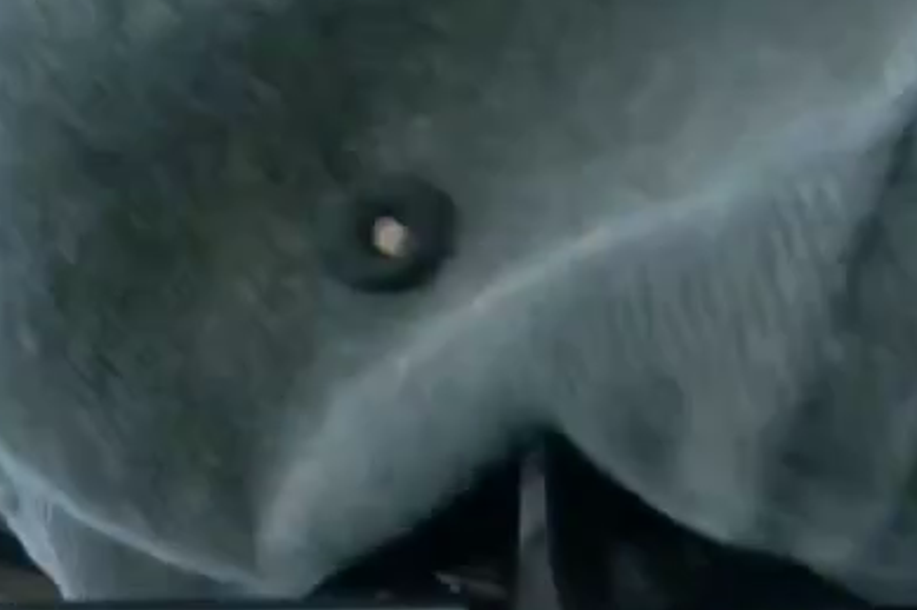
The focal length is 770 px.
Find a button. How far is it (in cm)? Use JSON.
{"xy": [387, 250], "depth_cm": 8.4}
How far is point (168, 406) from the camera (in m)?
0.08
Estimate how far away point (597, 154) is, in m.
0.08
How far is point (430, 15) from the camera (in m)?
0.08
